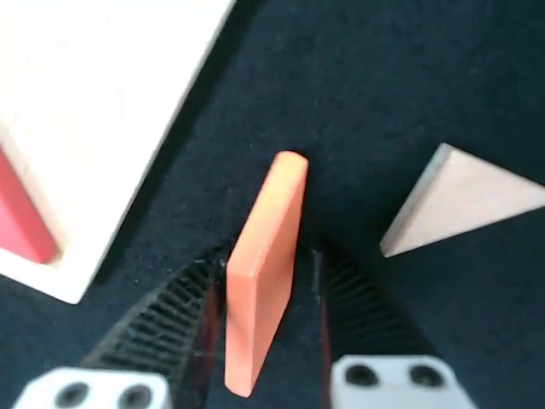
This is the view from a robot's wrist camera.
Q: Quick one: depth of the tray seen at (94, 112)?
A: 0.10 m
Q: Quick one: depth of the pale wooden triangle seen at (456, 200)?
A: 0.10 m
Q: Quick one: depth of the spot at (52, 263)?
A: 0.12 m
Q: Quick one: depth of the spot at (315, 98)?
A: 0.10 m
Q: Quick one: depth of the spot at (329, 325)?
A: 0.09 m
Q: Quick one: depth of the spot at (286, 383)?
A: 0.15 m
